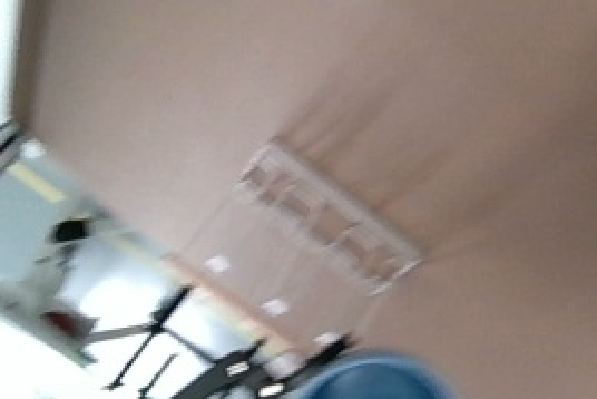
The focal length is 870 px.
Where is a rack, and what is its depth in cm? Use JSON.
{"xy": [328, 217], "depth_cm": 109.3}
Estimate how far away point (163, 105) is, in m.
1.087
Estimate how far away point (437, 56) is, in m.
0.796
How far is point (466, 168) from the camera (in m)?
0.901
